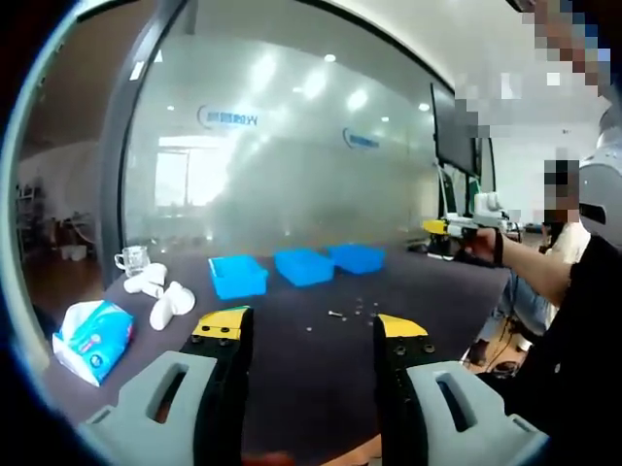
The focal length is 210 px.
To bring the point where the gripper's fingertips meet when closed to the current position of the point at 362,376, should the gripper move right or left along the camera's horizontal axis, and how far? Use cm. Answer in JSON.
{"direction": "right", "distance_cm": 5.9}

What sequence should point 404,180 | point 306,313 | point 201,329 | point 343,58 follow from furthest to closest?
point 404,180
point 343,58
point 306,313
point 201,329

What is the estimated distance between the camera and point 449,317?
1.043 feet

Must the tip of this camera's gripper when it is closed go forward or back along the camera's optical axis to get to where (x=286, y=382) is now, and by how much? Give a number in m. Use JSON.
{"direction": "forward", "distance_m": 0.070}

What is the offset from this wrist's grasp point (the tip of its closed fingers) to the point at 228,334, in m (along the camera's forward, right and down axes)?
(-0.047, -0.037, -0.002)

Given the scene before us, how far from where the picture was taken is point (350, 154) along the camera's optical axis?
0.924m

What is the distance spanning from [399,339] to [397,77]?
5.017ft

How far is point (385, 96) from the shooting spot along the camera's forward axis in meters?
1.002

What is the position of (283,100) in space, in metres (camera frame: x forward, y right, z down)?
(0.735, -0.139, -0.528)

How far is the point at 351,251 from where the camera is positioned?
69.6 centimetres

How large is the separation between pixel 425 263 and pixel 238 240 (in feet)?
2.360

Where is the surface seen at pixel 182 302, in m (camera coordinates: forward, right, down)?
(0.307, -0.252, 0.141)

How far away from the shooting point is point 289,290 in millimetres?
479

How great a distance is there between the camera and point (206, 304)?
14.38 inches

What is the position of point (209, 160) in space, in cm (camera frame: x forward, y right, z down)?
(64.0, -38.4, -23.8)

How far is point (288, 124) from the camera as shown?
0.763 metres

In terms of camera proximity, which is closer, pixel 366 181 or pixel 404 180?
pixel 366 181

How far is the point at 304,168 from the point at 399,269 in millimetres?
537

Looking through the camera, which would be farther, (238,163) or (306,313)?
(238,163)

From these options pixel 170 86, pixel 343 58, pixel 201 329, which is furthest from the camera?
pixel 343 58

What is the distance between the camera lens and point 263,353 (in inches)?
9.64

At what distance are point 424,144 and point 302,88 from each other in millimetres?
934

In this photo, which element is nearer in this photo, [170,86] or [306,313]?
[306,313]

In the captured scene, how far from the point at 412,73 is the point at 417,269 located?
1474mm

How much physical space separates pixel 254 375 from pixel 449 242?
96.2cm

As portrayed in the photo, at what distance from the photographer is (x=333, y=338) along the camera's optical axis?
11.53 inches

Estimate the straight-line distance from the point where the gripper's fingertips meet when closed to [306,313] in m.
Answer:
0.276
